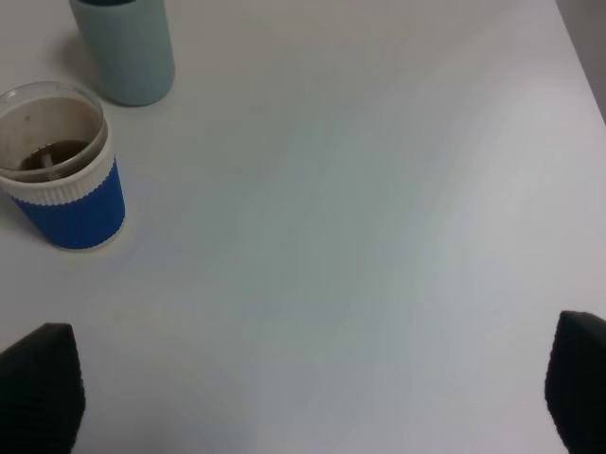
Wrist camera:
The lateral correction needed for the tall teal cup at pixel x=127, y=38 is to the left.
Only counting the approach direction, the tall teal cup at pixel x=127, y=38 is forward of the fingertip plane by 12.8 inches.
